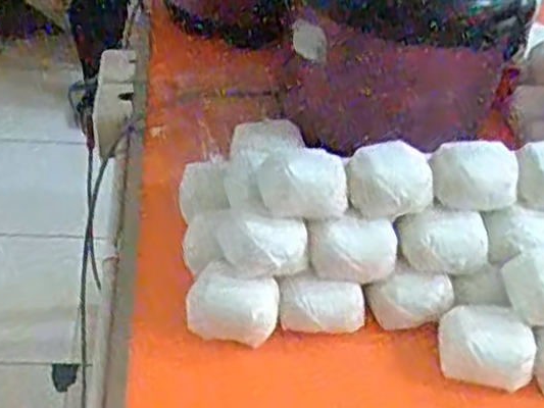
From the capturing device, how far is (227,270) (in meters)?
0.731

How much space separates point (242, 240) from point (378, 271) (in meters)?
0.138

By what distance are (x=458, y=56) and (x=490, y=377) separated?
1.305ft

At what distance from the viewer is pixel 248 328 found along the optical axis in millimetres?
741

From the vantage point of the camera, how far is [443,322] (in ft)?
2.471

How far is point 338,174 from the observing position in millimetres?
747

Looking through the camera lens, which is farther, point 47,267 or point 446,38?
point 446,38

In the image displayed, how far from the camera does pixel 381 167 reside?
75.1 cm

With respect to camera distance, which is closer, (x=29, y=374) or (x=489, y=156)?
(x=29, y=374)

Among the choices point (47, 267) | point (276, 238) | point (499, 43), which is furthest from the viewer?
point (499, 43)

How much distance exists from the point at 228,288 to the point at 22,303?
0.190 meters

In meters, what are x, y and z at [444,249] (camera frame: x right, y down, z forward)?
(0.170, 0.045, 0.763)

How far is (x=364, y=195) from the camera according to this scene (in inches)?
29.60

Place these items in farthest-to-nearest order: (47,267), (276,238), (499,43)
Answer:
1. (499,43)
2. (276,238)
3. (47,267)

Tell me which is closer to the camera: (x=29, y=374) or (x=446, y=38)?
(x=29, y=374)

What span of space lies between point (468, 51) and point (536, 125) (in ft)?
0.571

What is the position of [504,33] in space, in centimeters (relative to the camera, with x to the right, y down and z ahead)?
(27.5, -20.2, 91.7)

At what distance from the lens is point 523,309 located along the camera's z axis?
74.4 cm

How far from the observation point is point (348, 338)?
0.756 meters

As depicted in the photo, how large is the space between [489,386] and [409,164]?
0.735ft

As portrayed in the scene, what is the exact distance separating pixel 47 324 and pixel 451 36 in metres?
0.577

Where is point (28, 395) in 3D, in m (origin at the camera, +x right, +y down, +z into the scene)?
(-0.226, 0.177, 0.697)

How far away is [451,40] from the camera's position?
931mm
